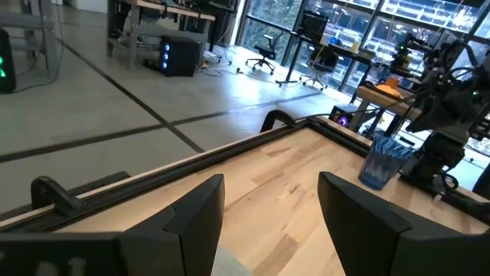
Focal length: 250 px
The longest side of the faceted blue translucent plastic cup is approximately 13 centimeters.
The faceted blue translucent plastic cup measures 7 centimeters across.
